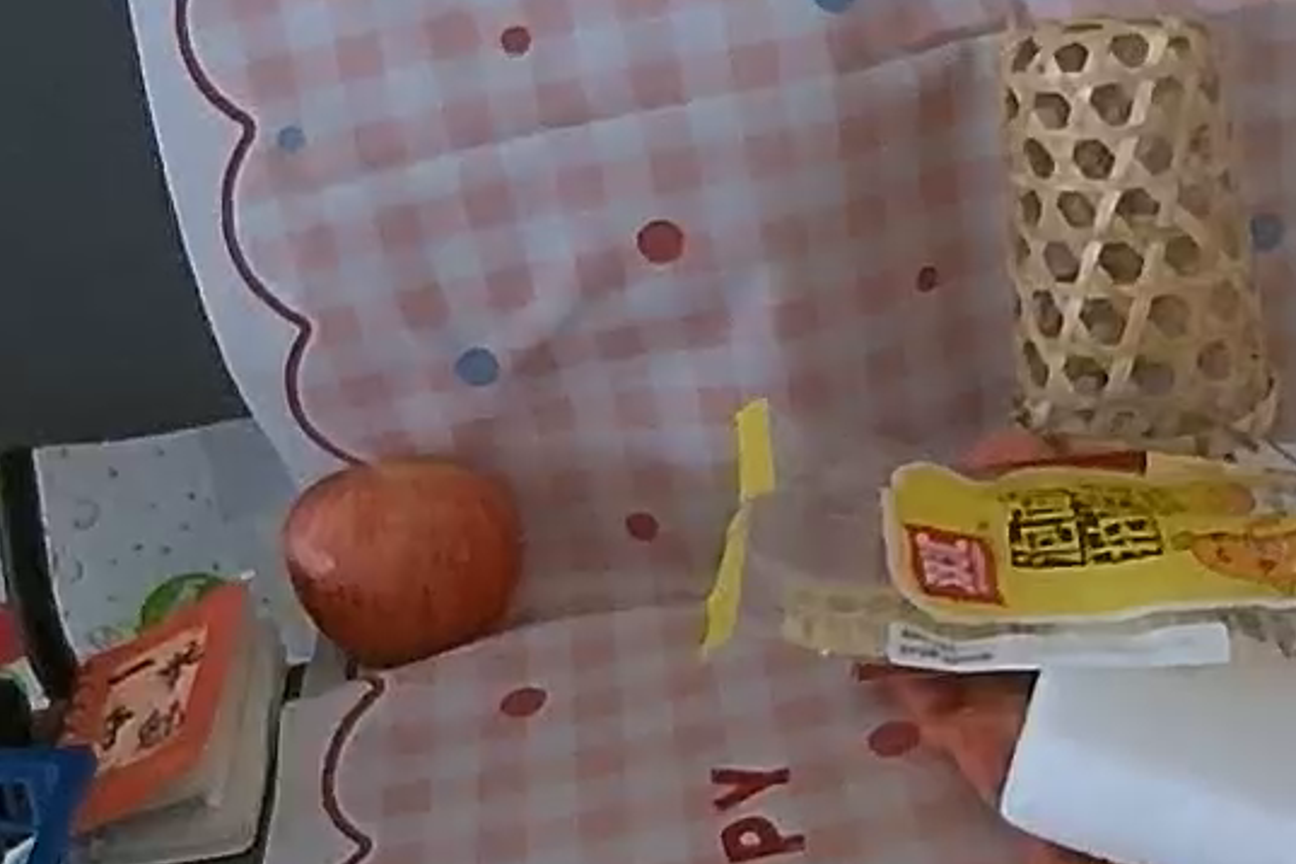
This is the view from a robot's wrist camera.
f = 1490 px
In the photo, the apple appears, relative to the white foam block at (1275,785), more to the left.
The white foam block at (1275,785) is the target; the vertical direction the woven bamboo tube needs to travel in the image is down.
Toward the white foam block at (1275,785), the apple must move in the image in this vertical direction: down.
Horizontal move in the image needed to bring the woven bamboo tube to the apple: left.
